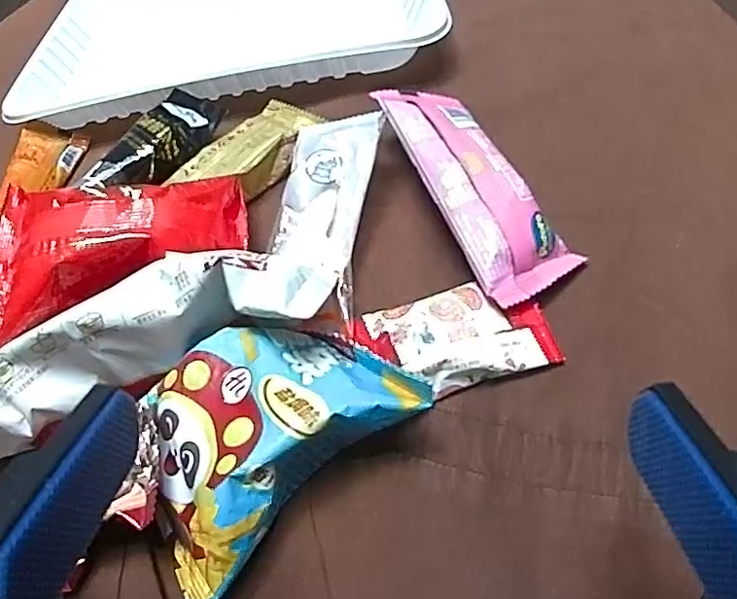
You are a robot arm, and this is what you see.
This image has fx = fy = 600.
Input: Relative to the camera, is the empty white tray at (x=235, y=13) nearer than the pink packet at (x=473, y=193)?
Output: Nope.
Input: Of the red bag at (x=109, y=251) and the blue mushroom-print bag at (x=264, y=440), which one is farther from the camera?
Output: The red bag.
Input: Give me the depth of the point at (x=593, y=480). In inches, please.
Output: 7.4in.
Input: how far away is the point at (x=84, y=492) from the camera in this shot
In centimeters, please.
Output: 8.7cm.
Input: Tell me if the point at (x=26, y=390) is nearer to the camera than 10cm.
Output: Nope.
